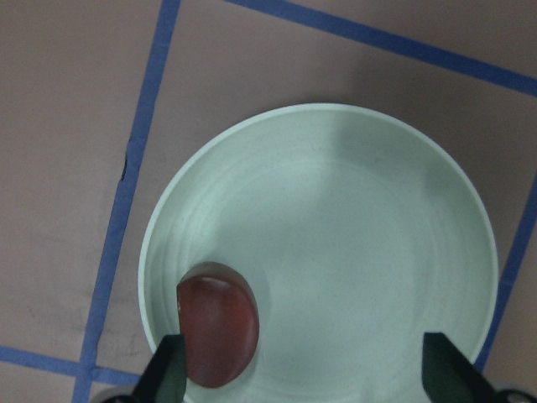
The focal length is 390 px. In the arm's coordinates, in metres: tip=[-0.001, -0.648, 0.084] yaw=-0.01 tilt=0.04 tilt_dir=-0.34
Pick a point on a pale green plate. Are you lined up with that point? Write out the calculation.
Pale green plate: at (355, 230)
Going straight down, the gripper lands at: (286, 282)
Offset right in the image ≈ 0.043 m
Offset up in the image ≈ 0.031 m
Image right, in the arm's axes = (cos(yaw), sin(yaw)) = (cos(-0.01), sin(-0.01)) = (1.000, -0.010)
Image up, in the arm's axes = (-sin(yaw), cos(yaw)) = (0.010, 1.000)
Move = offset right × image right + offset up × image up = 0.043 × (1.000, -0.010) + 0.031 × (0.010, 1.000) = (0.043, 0.031) m
New position = tip + move = (-0.001, -0.648) + (0.043, 0.031) = (0.042, -0.617) m
Length of the move = √(0.043² + 0.031²) = 0.053 m
Lined up (within 0.02 m)? 0.053 ≥ 0.02, so no
